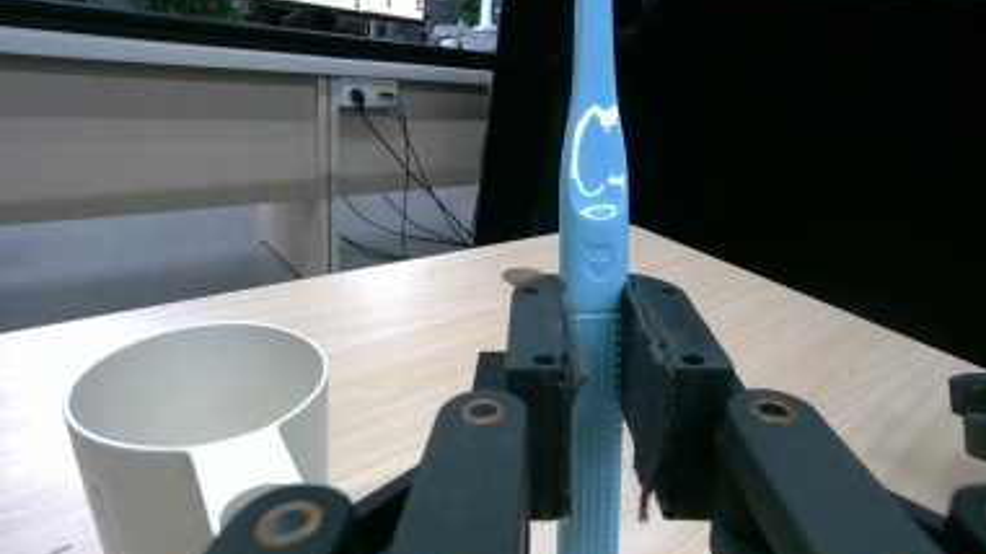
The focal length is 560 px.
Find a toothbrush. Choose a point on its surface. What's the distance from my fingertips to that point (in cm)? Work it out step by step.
Where the fingertips would meet: at (599, 314), depth ≈ 11.2 cm
Toothbrush: at (596, 293), depth ≈ 9.5 cm
Ahead = object depth - fingertip depth = 9.5 - 11.2 = -1.7 cm
Right of the fingertips ≈ -0.2 cm
Down from the fingertips ≈ -0.5 cm
Total distance = sqrt(ahead^2 + right^2 + down^2) = sqrt((-1.7)^2 + (-0.2)^2 + (-0.5)^2) = 1.8 cm
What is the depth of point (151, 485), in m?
0.15
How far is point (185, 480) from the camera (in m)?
0.15
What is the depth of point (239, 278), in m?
1.68
